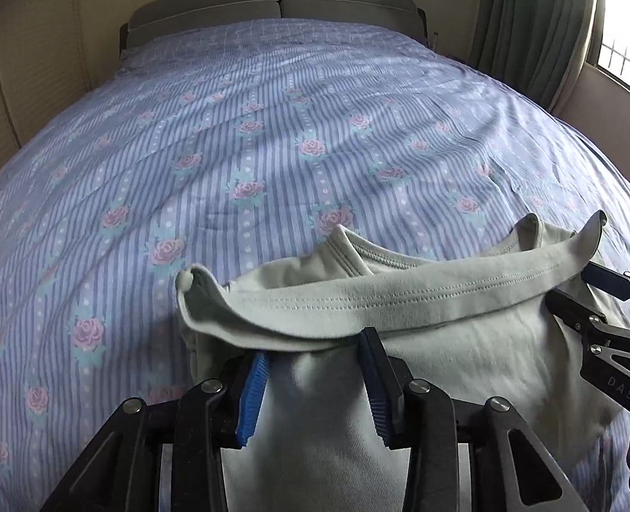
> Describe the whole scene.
Black grippers are at the lower edge and right side of the view, around a pale grey-green garment with its hem folded over. The garment lies on a bed covered with a blue striped sheet with pink roses. Behind it are a grey headboard and, to the right, a dark curtain beside a window.
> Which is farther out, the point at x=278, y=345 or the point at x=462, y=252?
The point at x=462, y=252.
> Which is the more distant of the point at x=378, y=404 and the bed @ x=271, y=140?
The bed @ x=271, y=140.
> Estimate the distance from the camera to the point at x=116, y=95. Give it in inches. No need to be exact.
16 inches.
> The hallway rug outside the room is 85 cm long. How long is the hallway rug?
85 cm
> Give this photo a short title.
Robot grippers folding a garment
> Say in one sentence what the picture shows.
Black robotic grippers are handling a pale grey-green garment on a bed with a floral striped cover.
